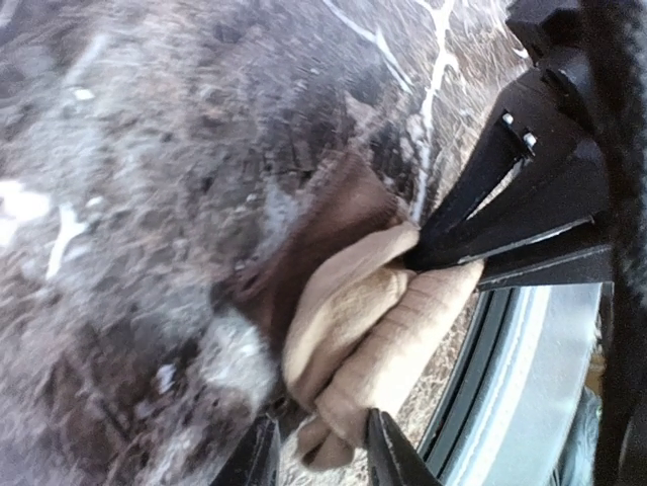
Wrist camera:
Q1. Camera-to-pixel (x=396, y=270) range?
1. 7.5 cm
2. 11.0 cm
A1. 2.

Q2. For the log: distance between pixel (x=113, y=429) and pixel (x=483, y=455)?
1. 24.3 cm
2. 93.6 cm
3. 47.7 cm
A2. 1.

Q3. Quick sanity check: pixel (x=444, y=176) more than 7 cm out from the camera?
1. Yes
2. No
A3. 1.

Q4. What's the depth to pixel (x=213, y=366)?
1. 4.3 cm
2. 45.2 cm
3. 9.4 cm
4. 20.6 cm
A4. 3.

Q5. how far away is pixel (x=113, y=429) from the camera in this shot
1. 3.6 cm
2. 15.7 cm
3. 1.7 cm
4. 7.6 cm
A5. 4.

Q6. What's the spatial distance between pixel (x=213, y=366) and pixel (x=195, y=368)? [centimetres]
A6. 0.6 cm

